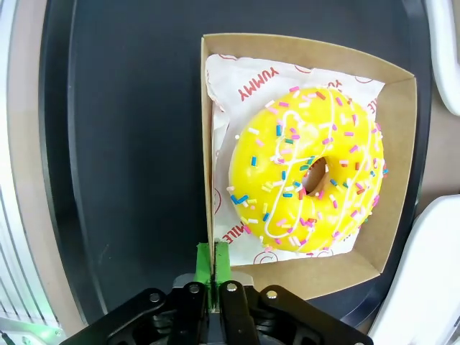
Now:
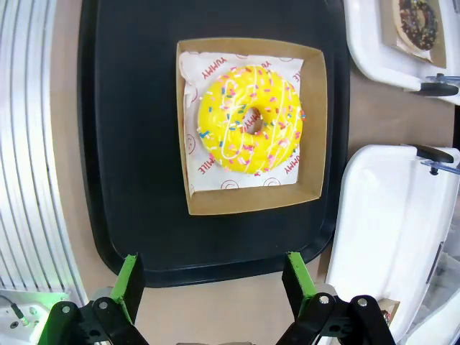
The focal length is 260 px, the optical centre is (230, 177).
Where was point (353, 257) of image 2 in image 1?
[393, 318]
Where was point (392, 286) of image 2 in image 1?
[421, 335]
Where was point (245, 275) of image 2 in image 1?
out of view
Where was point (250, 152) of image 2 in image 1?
[309, 229]
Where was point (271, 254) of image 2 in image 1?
hidden
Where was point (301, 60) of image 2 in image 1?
[382, 83]
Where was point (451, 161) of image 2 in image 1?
out of view
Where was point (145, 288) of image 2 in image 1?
out of view
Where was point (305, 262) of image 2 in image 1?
hidden
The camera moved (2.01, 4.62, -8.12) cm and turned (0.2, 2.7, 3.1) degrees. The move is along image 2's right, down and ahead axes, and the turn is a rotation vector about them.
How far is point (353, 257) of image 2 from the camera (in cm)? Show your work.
Same point in image 1: (393, 318)
Lens distortion: too large to triangulate
Estimated depth ≈ 32.1 cm
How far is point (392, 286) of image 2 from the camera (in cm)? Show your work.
Same point in image 1: (421, 335)
Lens distortion: too large to triangulate
Estimated depth ≈ 38.0 cm
